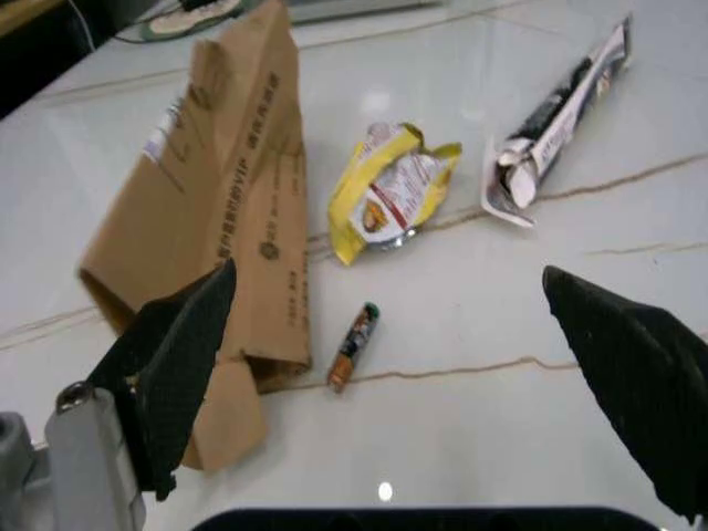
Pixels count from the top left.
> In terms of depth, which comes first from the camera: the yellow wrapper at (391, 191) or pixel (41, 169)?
yellow wrapper at (391, 191)
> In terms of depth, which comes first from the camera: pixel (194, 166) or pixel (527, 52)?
pixel (194, 166)
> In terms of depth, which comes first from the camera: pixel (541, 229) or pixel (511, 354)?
pixel (511, 354)
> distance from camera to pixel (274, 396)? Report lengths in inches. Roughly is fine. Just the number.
7
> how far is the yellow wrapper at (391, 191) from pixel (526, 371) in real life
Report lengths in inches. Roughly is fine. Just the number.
4
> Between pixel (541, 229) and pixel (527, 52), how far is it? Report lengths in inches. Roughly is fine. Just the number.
8
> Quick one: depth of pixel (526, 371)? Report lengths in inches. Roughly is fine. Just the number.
7
